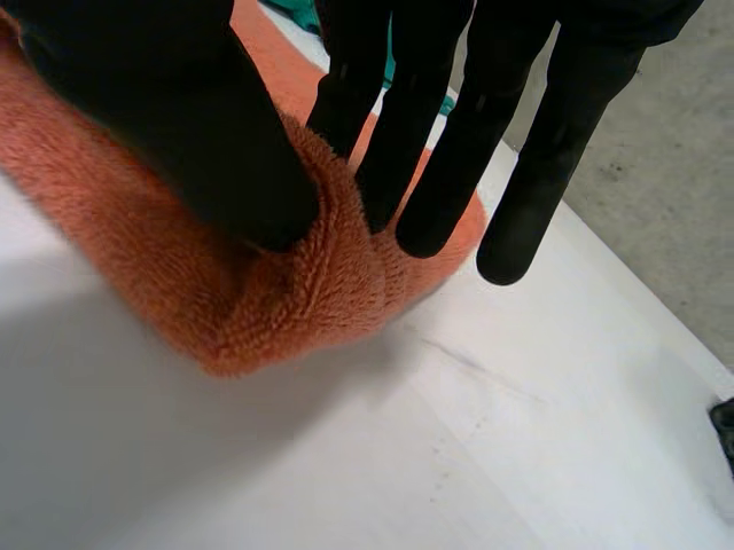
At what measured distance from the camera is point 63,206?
13.9cm

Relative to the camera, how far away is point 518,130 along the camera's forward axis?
62.9cm

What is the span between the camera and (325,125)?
0.511ft

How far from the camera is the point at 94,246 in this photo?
13.7 cm

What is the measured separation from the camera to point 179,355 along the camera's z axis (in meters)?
0.134

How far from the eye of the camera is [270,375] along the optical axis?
0.486ft

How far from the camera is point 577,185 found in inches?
24.02

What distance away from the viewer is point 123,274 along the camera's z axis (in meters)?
0.135
